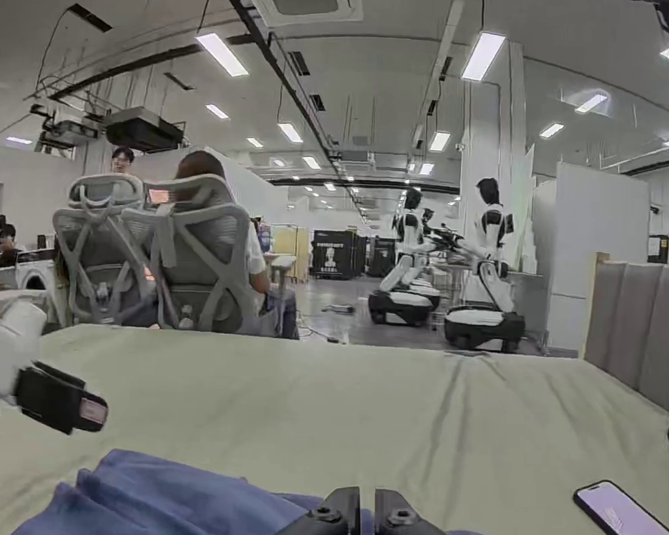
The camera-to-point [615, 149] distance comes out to 566 cm.
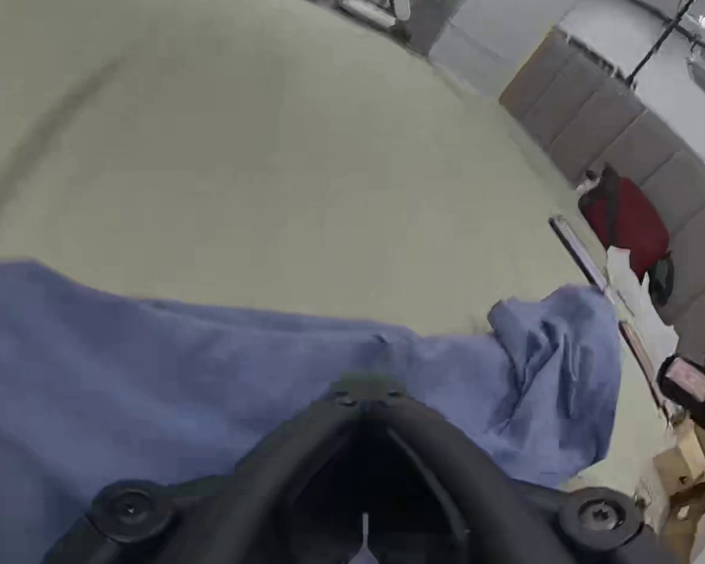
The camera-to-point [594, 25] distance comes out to 417 cm.
